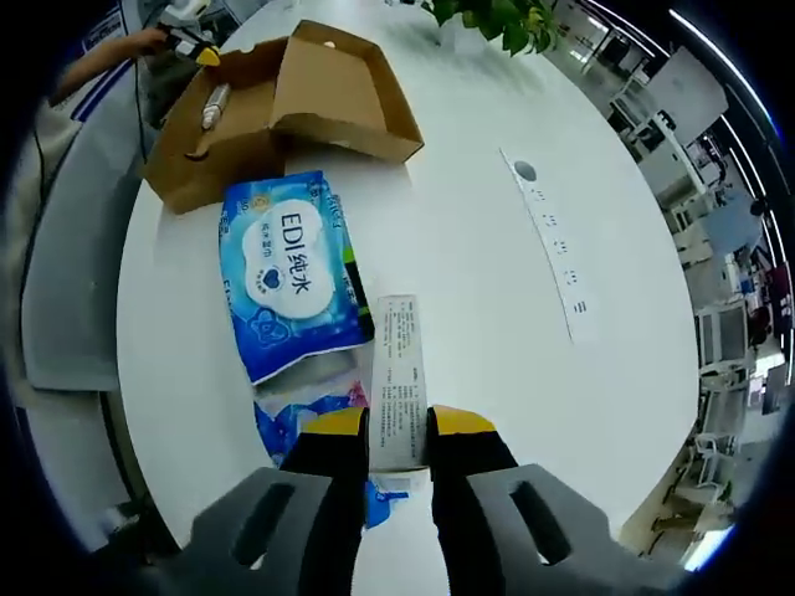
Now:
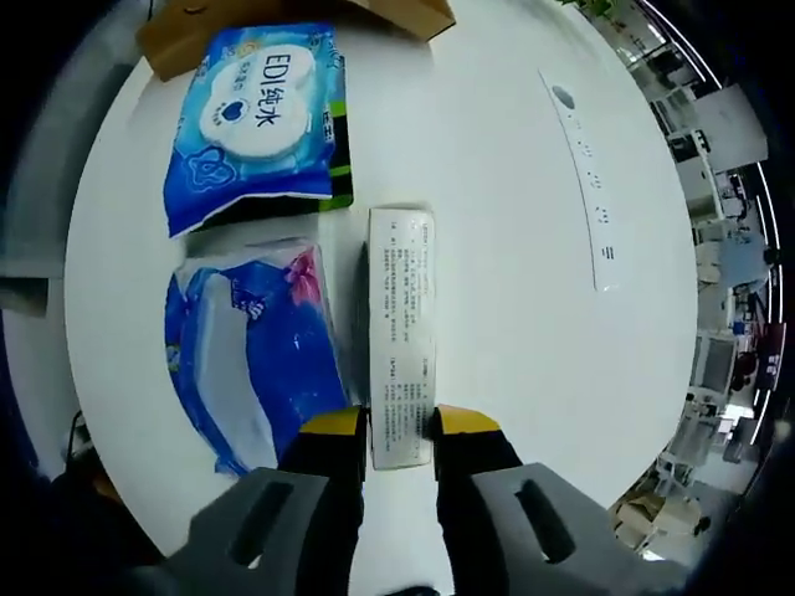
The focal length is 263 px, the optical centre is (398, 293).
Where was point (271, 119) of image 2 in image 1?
[305, 286]
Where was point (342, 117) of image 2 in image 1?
[352, 262]
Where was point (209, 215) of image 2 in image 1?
[281, 368]
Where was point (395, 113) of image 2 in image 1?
[391, 249]
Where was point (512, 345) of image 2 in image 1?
[506, 406]
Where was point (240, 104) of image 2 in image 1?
[275, 272]
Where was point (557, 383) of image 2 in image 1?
[550, 422]
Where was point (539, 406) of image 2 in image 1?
[539, 442]
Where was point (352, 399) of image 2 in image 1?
hidden
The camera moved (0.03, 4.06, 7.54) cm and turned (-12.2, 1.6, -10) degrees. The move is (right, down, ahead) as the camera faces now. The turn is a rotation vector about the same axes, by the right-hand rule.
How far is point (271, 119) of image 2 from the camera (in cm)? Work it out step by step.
In image 1: (305, 286)
Lens distortion: too large to triangulate
Depth: about 11.4 cm
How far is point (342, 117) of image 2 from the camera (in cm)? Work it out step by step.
In image 1: (352, 262)
Lens distortion: too large to triangulate
Depth: about 15.7 cm
